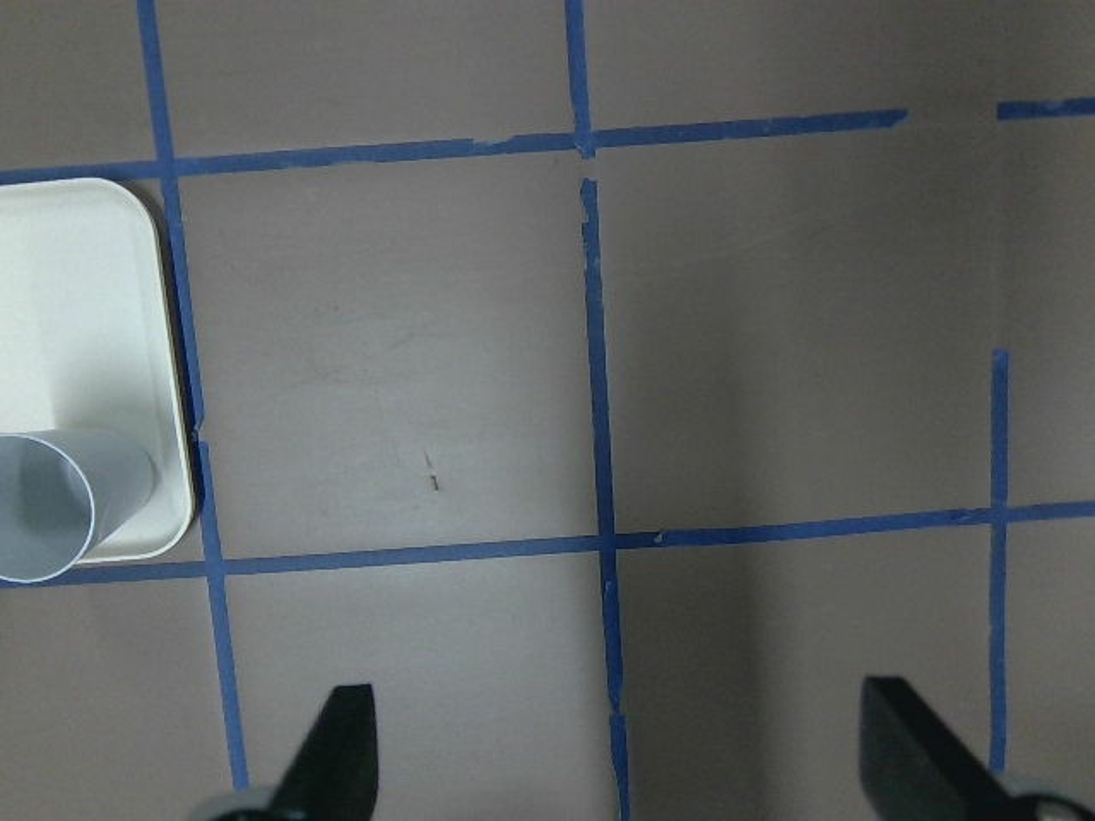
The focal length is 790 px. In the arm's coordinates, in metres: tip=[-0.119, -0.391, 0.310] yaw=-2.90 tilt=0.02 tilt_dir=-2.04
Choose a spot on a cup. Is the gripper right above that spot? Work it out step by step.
Cup: pixel (71, 508)
Where the gripper would land: (569, 457)
Gap right in the picture ≈ -0.292 m
Gap up in the picture ≈ -0.021 m
Picture right, in the arm's axes = (cos(yaw), sin(yaw)) = (cos(-2.90), sin(-2.90)) = (-0.971, -0.239)
Picture up, in the arm's axes = (-sin(yaw), cos(yaw)) = (0.239, -0.971)
Move = gap right × picture right + gap up × picture up = -0.292 × (-0.971, -0.239) + (-0.021) × (0.239, -0.971) = (0.279, 0.090) m
New position = tip + move = (-0.119, -0.391) + (0.279, 0.090) = (0.160, -0.301) m
Length of the move = √(0.279² + 0.090²) = 0.293 m
Lined up (within 0.02 m)? 0.293 ≥ 0.02, so no
